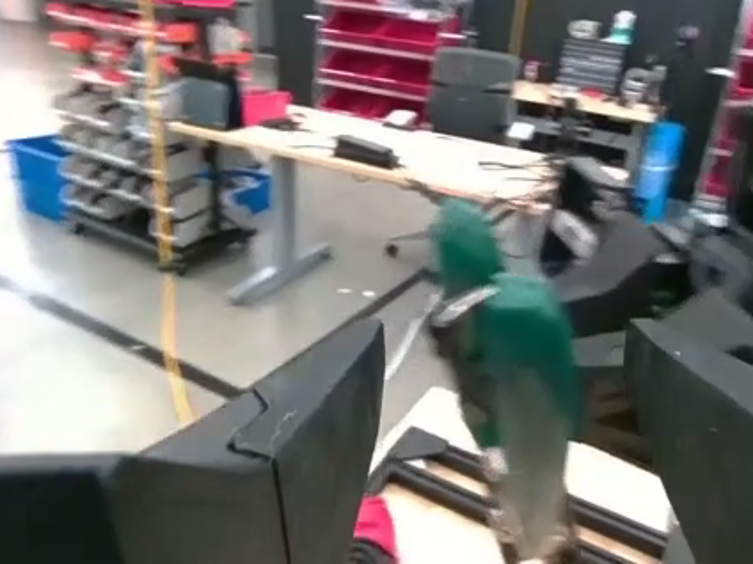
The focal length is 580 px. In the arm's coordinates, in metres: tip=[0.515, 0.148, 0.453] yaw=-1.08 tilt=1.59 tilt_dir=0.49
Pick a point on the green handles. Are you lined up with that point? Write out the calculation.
Green handles: pixel (507, 352)
Spot straight below the gripper: (510, 349)
Offset right in the picture ≈ -0.001 m
Offset up in the picture ≈ -0.002 m
Picture right, in the arm's axes = (cos(yaw), sin(yaw)) = (cos(-1.08), sin(-1.08)) = (0.471, -0.882)
Picture up, in the arm's axes = (-sin(yaw), cos(yaw)) = (0.882, 0.471)
Move = offset right × picture right + offset up × picture up = -0.001 × (0.471, -0.882) + (-0.002) × (0.882, 0.471) = (-0.002, 0.000) m
Target = tip + move = (0.515, 0.148) + (-0.002, 0.000) = (0.513, 0.148) m
Distance to move = √((-0.002)² + 0.000²) = 0.002 m
Lined up (within 0.02 m)? 0.002 < 0.02, so yes
